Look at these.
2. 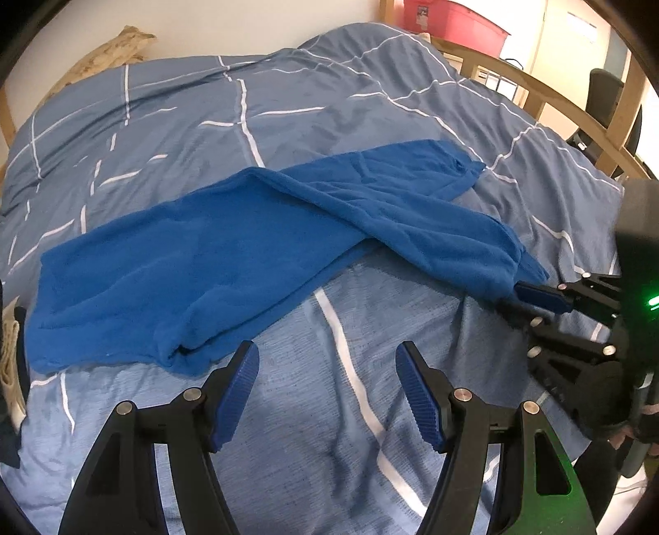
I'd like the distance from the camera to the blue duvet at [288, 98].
Seen from the camera, the blue duvet at [288, 98] lies at a depth of 16.0 inches.
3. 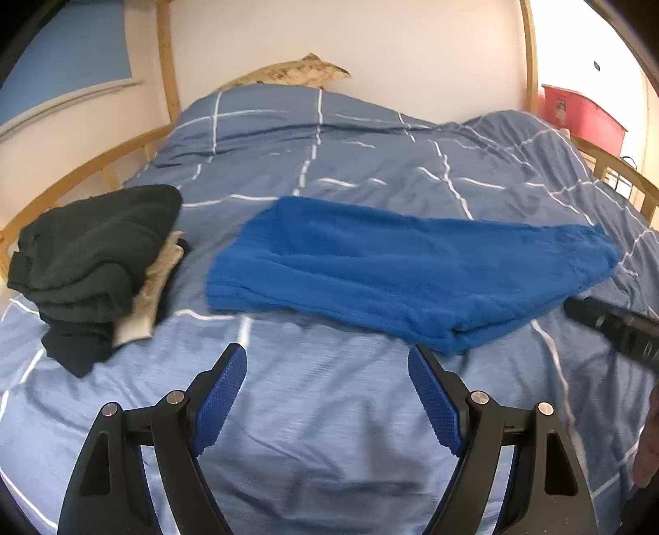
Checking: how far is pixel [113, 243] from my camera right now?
Seen from the camera, pixel [113, 243] lies at a depth of 6.0 inches.
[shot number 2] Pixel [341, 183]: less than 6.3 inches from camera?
no
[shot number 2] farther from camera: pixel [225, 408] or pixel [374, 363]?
For pixel [225, 408] versus pixel [374, 363], the deeper object is pixel [374, 363].
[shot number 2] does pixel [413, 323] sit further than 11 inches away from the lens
no
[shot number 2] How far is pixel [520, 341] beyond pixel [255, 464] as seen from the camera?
The range offset of pixel [520, 341] beyond pixel [255, 464] is 0.9 inches.
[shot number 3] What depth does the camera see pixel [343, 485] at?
Pixel [343, 485] lies at roughly 4.6 inches from the camera.
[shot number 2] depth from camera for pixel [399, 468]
Relative to the camera, pixel [399, 468] sits at a depth of 4.7 inches.
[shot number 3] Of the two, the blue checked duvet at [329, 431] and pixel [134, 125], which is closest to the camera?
When the blue checked duvet at [329, 431] and pixel [134, 125] are compared by distance to the camera, the closer is the blue checked duvet at [329, 431].
